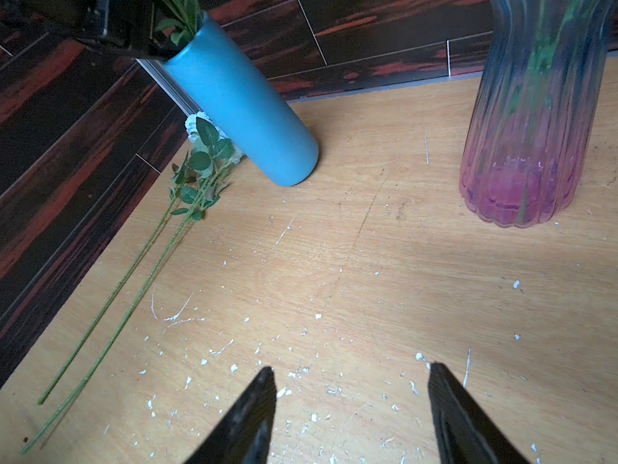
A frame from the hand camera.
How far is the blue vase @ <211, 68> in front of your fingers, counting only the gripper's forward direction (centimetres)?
26.9
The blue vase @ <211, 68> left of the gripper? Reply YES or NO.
YES.
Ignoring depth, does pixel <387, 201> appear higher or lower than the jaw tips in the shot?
Higher.
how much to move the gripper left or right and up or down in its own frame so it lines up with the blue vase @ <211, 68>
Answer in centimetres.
15.3 left, 10.9 up
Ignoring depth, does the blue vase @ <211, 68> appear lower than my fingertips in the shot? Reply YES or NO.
NO.
